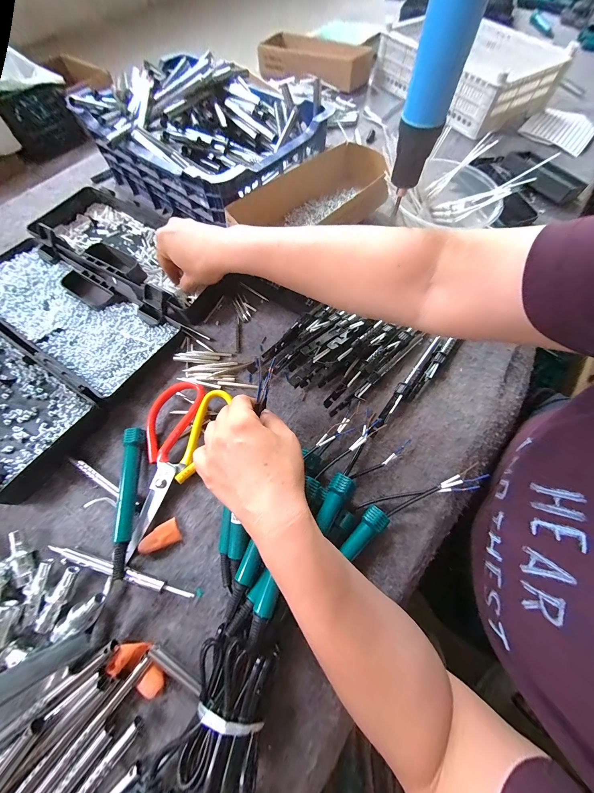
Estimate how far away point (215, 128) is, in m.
0.41
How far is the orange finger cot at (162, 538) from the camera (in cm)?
28.6
